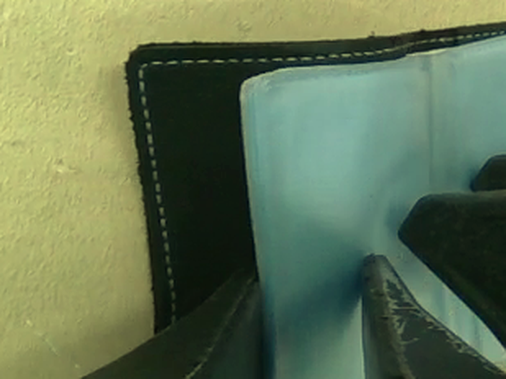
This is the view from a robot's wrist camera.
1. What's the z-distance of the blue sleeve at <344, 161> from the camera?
approximately 14.5 centimeters
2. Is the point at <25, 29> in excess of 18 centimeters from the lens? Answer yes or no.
no
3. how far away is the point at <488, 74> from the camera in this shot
approximately 16.7 centimeters
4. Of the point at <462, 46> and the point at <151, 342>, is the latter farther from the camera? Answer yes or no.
no
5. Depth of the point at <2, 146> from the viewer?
approximately 13.6 centimeters
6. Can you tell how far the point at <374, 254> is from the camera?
approximately 15.3 centimeters
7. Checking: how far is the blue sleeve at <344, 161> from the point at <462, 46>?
approximately 5.2 centimeters
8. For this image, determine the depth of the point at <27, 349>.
approximately 14.6 centimeters
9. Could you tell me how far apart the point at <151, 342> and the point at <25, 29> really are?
approximately 7.2 centimeters
